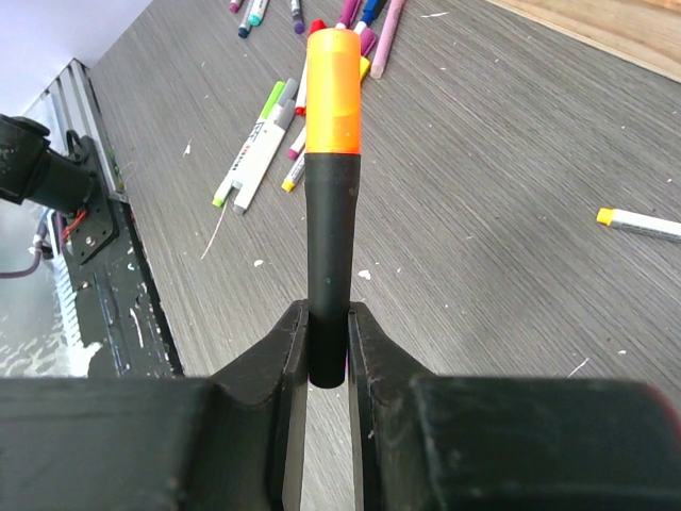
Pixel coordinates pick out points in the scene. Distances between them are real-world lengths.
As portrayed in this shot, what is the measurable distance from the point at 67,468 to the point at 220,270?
0.377 metres

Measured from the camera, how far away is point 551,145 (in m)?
0.286

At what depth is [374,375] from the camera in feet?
0.265

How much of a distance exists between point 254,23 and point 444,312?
0.400 m

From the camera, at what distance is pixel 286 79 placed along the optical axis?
431 millimetres

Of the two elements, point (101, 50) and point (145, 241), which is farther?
point (101, 50)

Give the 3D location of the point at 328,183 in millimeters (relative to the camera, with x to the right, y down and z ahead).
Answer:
(-2, -21, 117)

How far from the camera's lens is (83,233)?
509 millimetres

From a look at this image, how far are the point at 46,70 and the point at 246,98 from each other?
1.534 feet

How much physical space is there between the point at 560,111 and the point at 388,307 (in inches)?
7.21

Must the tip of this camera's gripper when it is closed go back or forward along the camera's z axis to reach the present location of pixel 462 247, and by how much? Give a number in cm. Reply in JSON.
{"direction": "forward", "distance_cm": 14.5}

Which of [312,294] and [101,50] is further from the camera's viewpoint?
[101,50]

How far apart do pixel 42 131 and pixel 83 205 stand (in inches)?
3.79

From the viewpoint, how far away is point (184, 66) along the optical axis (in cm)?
53.0

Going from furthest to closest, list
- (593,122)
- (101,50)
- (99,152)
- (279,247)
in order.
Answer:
1. (101,50)
2. (99,152)
3. (279,247)
4. (593,122)

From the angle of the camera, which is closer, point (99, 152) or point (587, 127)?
point (587, 127)

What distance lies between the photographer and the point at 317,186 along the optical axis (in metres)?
0.118

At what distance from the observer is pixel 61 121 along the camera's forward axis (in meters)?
0.639

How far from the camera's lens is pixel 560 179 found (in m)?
0.278

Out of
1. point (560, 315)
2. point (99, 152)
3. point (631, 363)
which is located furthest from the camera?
point (99, 152)

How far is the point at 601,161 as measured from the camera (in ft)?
0.882

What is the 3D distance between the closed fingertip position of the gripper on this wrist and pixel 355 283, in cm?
17.7

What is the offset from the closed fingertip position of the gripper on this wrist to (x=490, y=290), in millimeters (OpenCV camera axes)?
(106, 2, 129)

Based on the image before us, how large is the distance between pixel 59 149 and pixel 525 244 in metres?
0.648

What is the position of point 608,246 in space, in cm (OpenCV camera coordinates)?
(16.7, -0.8, 25.3)

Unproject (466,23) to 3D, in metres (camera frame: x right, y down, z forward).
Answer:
(0.111, -0.199, 0.348)

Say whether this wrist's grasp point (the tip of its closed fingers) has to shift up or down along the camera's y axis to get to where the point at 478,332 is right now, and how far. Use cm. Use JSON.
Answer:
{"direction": "down", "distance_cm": 3.0}
